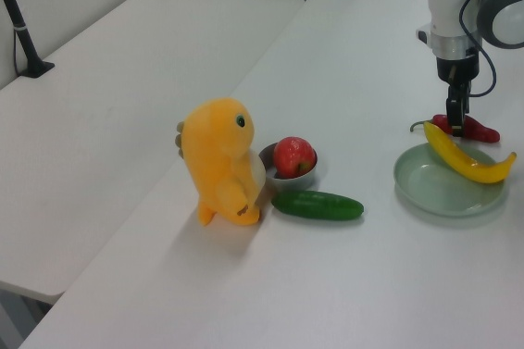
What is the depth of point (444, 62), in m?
1.024
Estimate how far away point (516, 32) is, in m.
0.853
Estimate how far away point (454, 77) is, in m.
1.030
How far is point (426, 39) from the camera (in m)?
1.054
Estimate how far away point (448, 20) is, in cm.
96.2
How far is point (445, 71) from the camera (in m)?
1.034
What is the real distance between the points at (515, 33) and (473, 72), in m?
0.179
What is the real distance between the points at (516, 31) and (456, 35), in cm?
13.4
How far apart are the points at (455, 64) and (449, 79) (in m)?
0.029
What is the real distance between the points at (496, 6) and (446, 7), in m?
0.109
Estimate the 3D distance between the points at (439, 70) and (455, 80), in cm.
3.7
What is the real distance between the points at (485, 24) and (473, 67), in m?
0.159
